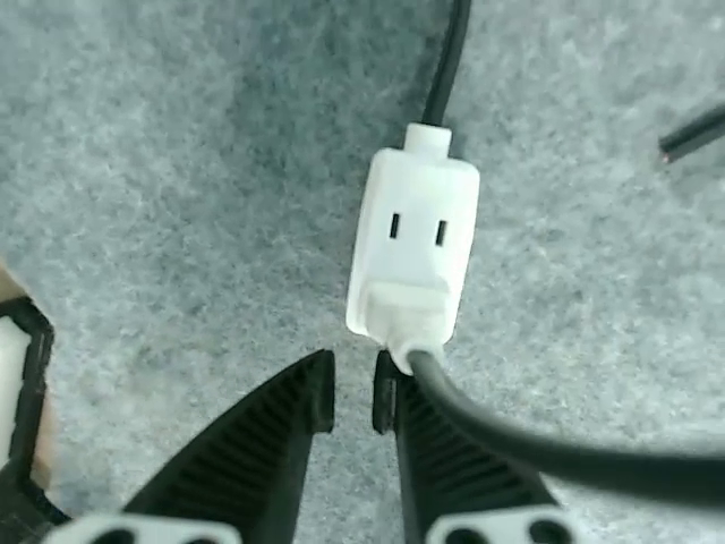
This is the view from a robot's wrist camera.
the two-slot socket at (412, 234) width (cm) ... 2.9
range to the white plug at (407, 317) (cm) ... 11.5
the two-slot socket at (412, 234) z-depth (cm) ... 12.8
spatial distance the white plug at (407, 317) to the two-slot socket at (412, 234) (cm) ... 2.4
